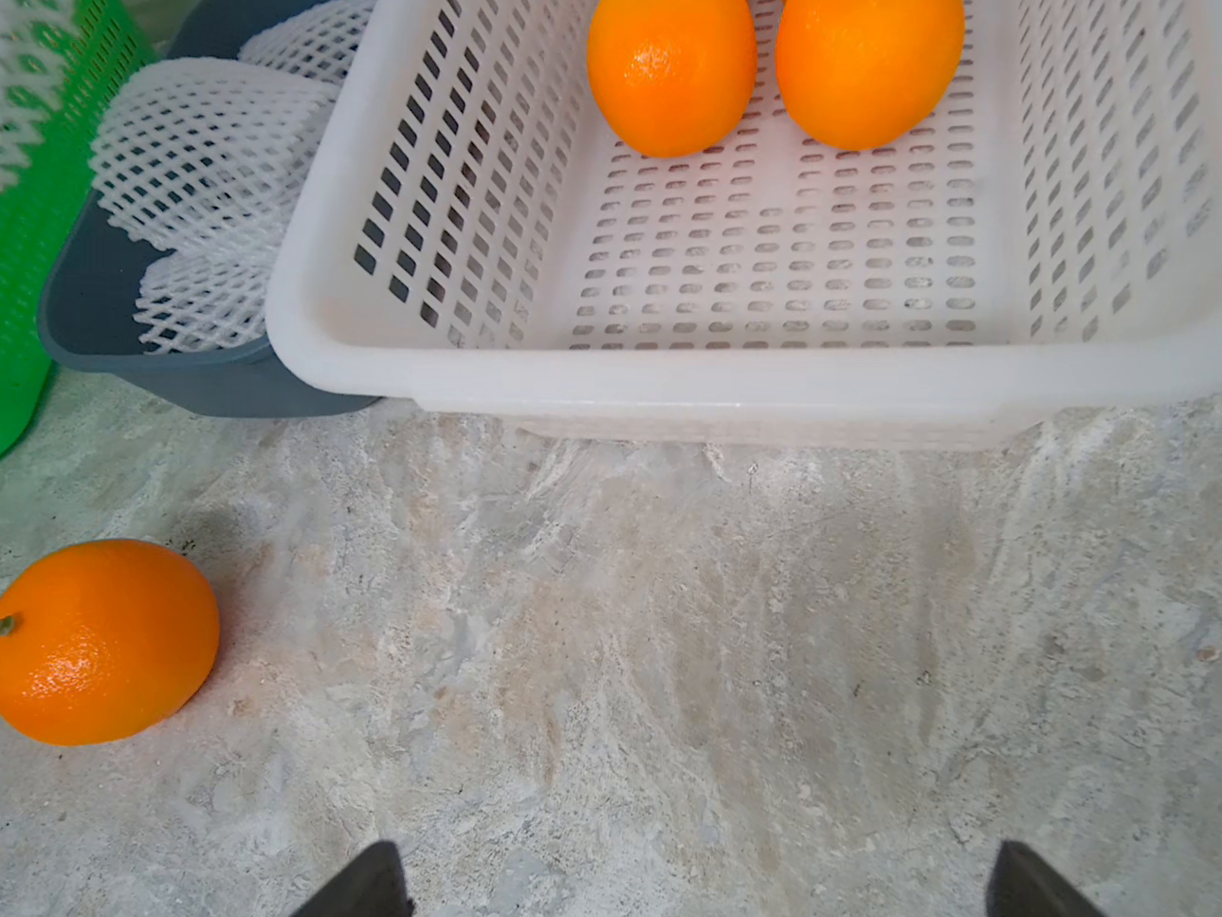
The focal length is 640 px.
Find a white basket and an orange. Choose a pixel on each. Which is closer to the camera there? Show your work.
White basket: pixel (1091, 232), depth ≈ 20.3 cm
Orange: pixel (100, 632), depth ≈ 23.8 cm
Compare the depths: 20.3 < 23.8
Closer to the camera: white basket
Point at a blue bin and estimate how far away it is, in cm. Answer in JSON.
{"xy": [219, 383], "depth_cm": 27.6}
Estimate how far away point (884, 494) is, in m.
0.241
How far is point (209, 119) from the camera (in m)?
0.283
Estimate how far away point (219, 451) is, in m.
0.326
